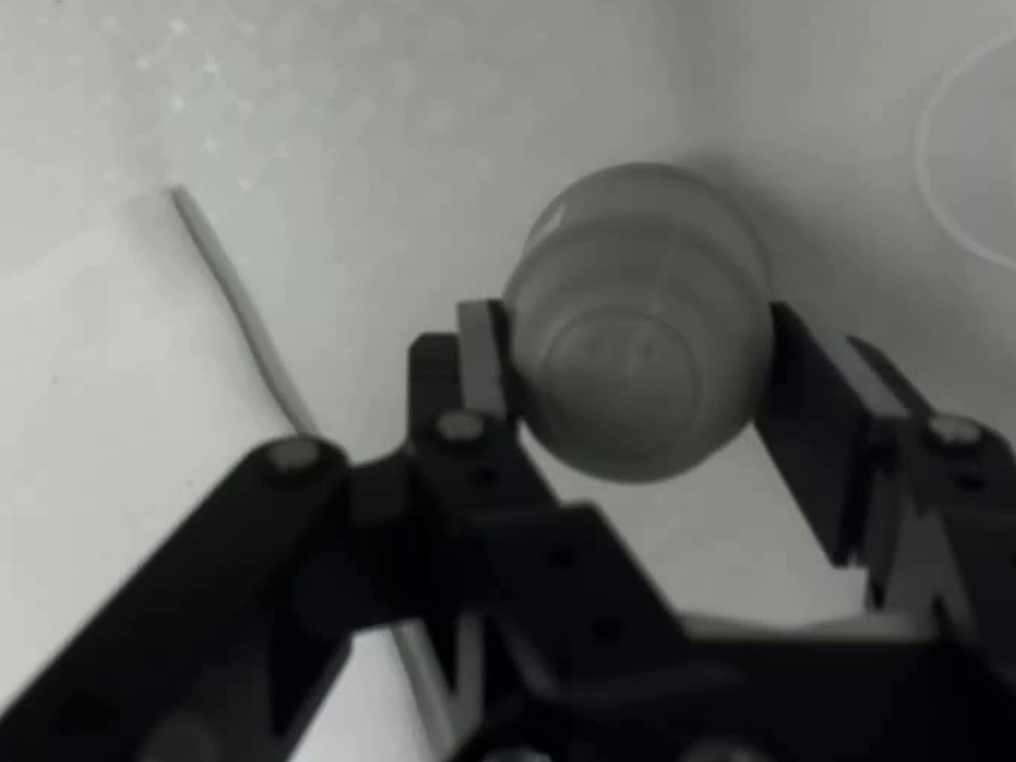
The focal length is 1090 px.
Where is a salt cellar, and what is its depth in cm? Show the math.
Pixel: (638, 343)
Edges: (510, 342), (772, 305)
Size in the image = sqrt((772 - 510)**2 + (342 - 305)**2) = 265 px
Actual size ~ 4.0 cm
Depth = focal length * actual size / size in the image = 1090 * 4.0 / 265 = 16.5 cm
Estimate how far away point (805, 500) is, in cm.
15.4
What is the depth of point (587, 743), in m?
0.08
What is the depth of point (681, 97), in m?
0.21
